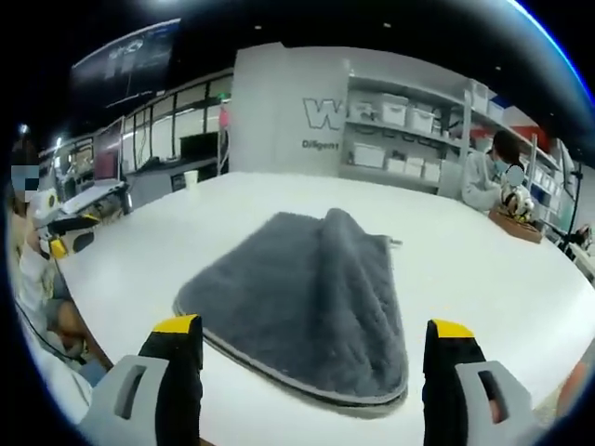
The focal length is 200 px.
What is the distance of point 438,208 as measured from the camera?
768 mm

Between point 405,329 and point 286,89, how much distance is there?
117.73 inches

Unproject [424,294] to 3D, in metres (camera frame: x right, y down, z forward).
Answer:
(0.193, 0.104, 0.278)

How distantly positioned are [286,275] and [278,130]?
9.008ft

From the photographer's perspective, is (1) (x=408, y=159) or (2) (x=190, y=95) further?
(2) (x=190, y=95)

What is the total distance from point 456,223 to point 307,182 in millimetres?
720

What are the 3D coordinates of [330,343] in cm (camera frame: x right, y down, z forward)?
(2.2, 11.7, 18.3)

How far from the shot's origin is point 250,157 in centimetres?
263.8

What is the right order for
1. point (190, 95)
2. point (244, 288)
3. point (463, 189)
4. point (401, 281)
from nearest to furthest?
1. point (244, 288)
2. point (401, 281)
3. point (463, 189)
4. point (190, 95)

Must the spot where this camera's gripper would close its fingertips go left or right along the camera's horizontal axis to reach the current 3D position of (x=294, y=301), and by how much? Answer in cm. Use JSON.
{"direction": "left", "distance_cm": 3.1}

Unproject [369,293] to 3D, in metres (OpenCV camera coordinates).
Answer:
(0.077, 0.079, 0.236)

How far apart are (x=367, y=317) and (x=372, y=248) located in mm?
186

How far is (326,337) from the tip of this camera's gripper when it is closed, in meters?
0.09

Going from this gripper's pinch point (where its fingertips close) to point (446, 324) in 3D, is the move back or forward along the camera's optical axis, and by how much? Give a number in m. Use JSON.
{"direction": "back", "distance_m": 0.047}

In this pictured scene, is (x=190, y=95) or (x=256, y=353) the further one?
(x=190, y=95)

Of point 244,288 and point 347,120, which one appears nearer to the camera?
point 244,288

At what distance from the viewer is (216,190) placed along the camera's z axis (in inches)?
30.89

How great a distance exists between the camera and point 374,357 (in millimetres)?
164

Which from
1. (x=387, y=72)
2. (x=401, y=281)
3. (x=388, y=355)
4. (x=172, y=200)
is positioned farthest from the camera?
(x=387, y=72)

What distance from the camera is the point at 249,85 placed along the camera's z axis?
7.041ft

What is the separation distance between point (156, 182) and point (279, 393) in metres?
2.52

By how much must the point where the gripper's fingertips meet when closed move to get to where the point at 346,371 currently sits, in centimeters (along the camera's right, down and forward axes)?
(2.4, 7.7, 2.3)

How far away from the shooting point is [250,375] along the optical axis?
15.7 cm

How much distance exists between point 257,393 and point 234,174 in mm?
1243

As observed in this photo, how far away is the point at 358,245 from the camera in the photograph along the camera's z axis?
0.38 m

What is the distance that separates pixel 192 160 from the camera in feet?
7.37

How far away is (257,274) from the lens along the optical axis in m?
0.30
